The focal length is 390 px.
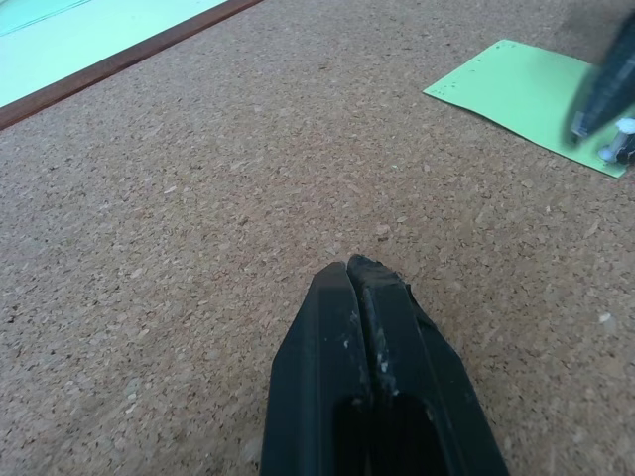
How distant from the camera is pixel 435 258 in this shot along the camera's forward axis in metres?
0.108

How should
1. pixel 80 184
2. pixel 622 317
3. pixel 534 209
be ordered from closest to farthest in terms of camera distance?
1. pixel 622 317
2. pixel 534 209
3. pixel 80 184

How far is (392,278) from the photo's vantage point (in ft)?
0.283

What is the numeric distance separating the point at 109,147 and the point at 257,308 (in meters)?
0.109

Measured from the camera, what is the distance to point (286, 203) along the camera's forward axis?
0.423ft

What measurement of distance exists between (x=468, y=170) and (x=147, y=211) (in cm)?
11.0

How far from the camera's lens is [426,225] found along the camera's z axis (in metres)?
0.116

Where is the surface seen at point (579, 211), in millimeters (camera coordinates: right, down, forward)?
(76, -8, 112)

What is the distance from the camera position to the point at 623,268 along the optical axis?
0.326 feet

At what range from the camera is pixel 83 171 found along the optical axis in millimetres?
155

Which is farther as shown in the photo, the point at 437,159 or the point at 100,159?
the point at 100,159

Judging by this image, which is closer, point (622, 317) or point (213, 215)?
point (622, 317)

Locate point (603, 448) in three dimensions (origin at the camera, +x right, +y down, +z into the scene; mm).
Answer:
(56, 41, 76)

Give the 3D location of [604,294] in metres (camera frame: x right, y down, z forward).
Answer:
(0.071, 0.013, 0.096)

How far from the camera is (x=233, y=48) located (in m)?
0.207

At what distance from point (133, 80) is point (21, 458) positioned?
174mm

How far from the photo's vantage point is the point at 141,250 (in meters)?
0.124

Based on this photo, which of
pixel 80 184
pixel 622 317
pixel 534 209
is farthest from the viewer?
pixel 80 184

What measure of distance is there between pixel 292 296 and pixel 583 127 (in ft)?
0.349

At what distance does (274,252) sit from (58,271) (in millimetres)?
71

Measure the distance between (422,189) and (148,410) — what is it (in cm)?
9.9

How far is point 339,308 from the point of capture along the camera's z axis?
0.243 ft

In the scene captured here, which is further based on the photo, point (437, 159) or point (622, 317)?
point (437, 159)
